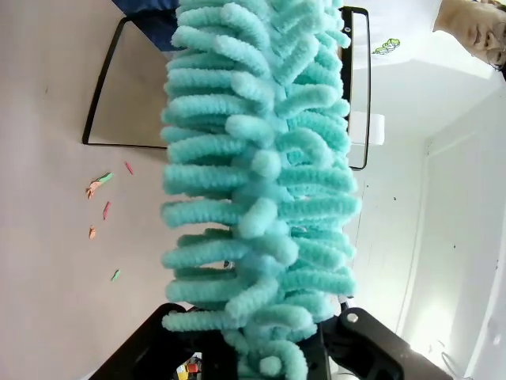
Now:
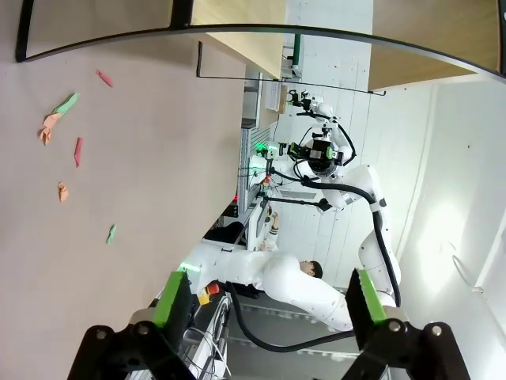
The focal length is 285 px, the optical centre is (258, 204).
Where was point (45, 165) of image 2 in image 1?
[86, 211]
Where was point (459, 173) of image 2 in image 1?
[446, 273]
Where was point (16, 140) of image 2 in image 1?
[73, 189]
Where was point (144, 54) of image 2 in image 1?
[157, 157]
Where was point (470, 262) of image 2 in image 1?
[458, 355]
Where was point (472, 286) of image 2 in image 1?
[461, 378]
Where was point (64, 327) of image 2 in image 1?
[69, 323]
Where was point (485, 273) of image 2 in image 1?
[472, 363]
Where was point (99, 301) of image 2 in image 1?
[97, 320]
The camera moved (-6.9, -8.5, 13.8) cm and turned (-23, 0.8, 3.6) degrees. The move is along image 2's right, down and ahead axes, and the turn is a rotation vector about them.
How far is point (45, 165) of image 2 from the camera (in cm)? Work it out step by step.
Match in image 1: (86, 211)
Lens distortion: too large to triangulate
Depth ≈ 21.8 cm
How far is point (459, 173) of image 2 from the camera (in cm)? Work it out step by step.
Match in image 1: (446, 273)
Lens distortion: too large to triangulate
Depth ≈ 174.0 cm
